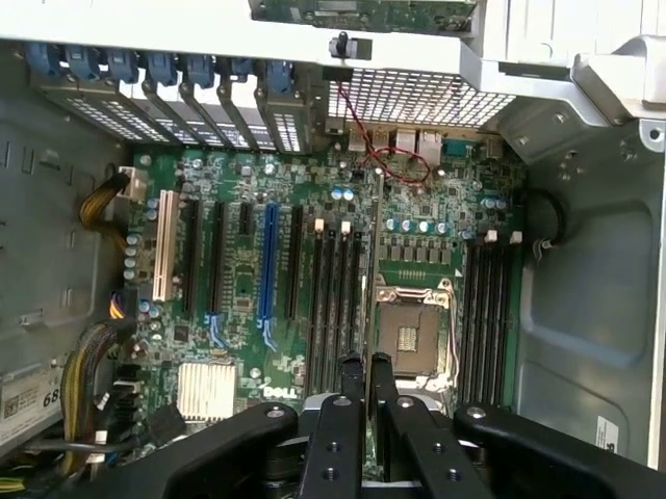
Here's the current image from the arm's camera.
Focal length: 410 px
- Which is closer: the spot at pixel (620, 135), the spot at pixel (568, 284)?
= spot at pixel (620, 135)
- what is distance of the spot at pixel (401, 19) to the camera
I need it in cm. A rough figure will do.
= 30
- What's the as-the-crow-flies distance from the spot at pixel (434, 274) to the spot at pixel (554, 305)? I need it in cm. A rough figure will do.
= 9
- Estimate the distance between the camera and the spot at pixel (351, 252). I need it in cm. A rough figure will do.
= 33
